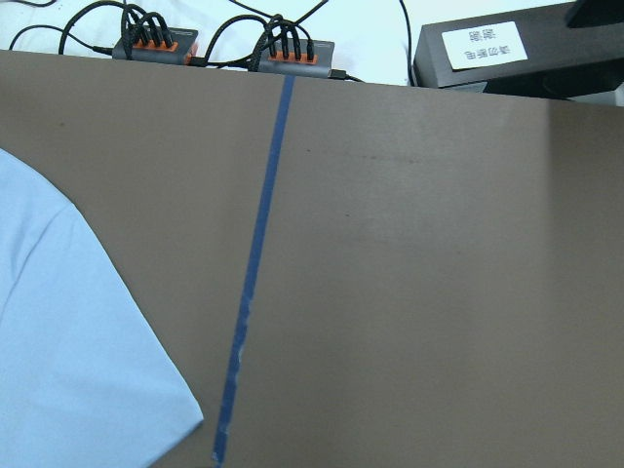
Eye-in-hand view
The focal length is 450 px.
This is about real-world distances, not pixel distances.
What is the Euclidean distance between point (34,150) and point (334,449)? Answer in a sentence.
Answer: The 3D distance between point (34,150) and point (334,449) comes to 39.0 cm.
I'm checking: point (518,443) further than 50 cm from the camera? Reply YES or NO.
Answer: NO
Depth comparison between point (284,139) and point (334,449): which is farther? Answer in a sentence.
Answer: In this photo, of point (284,139) and point (334,449), the more distant one is point (284,139).
is the camera less than 90 cm away from point (340,197)
Reply YES or NO.
Answer: YES
What's the camera's distance to point (197,379)? Answer in a sentence.
Answer: From the lens, point (197,379) is about 36.8 cm away.
Tell me the distance from the viewpoint to point (34,150). Answer in a sentence.
Answer: From where the picture was taken, point (34,150) is about 43.8 cm away.
point (348,72) further than 70 cm from cam
Reply YES or NO.
Answer: NO
How distant is point (197,379) from point (348,72)? Answer in a sentence.
Answer: The distance of point (348,72) from point (197,379) is about 39.7 cm.
